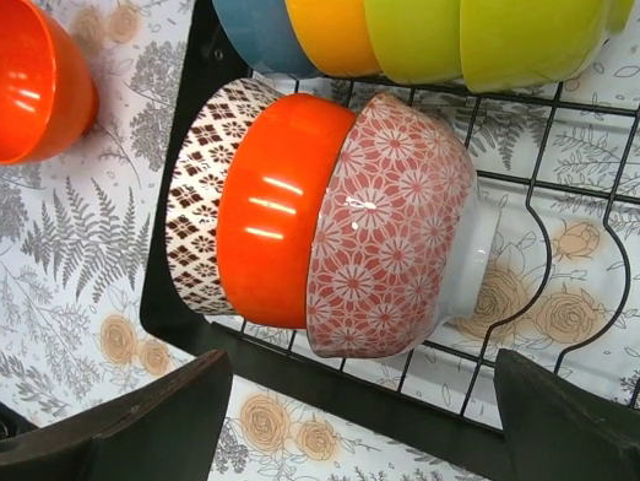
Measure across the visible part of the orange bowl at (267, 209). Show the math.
Real size: about 9.9 cm
Edge pixels: (249, 320), (302, 95)
Size in the image = sqrt((302 - 249)^2 + (320 - 95)^2) = 231 px
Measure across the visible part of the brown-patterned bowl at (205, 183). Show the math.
Real size: about 10.1 cm
Edge pixels: (189, 307), (237, 80)
Size in the image = sqrt((237 - 189)^2 + (307 - 80)^2) = 232 px
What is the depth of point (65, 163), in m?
0.389
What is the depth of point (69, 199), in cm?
39.0
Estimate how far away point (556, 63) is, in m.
0.176
